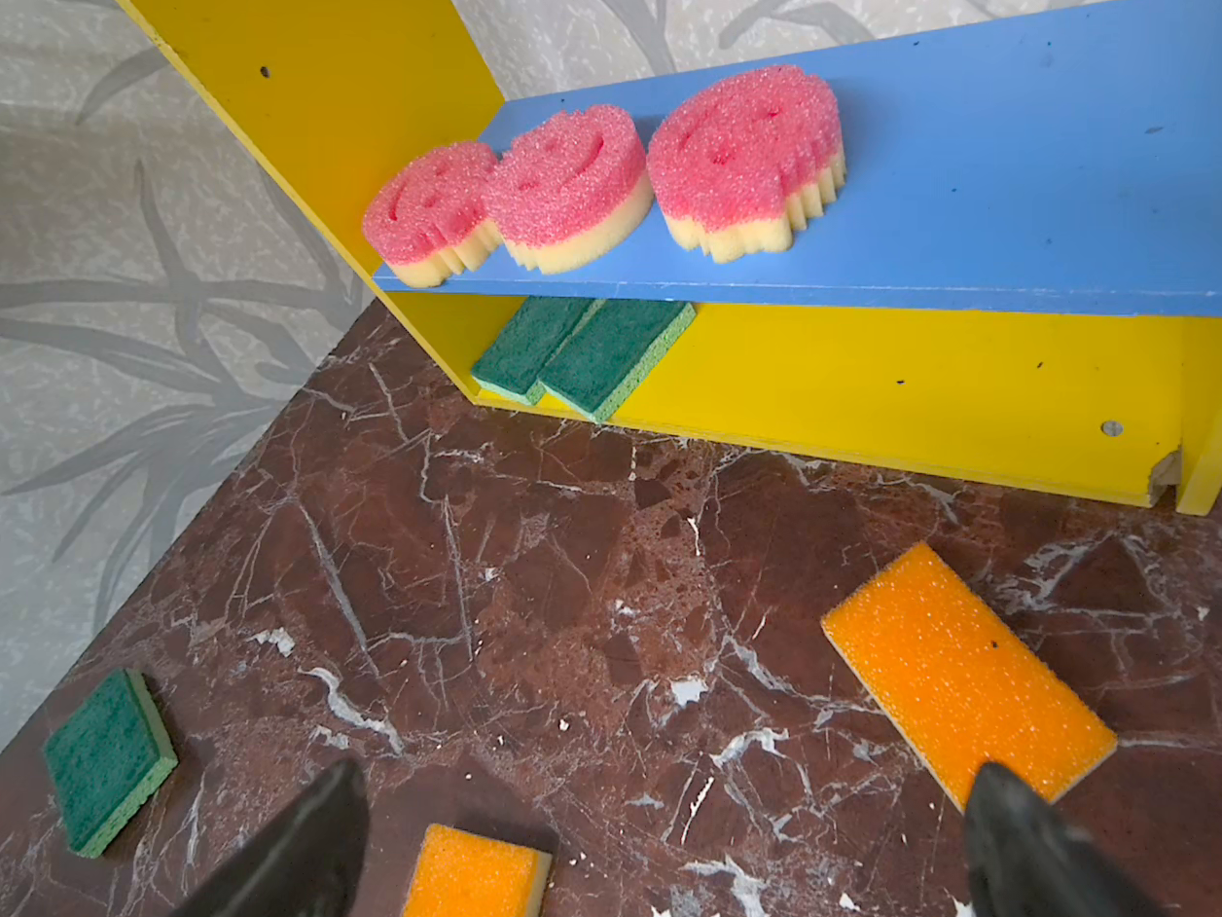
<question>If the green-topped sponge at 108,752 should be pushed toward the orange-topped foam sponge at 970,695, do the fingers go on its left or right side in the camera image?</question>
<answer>left</answer>
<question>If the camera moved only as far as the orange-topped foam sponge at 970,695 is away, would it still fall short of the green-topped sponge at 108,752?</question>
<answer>yes</answer>
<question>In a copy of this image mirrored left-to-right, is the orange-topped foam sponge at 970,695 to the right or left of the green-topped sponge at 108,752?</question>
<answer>left</answer>
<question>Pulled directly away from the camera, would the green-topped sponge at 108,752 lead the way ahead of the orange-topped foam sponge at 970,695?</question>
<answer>yes</answer>
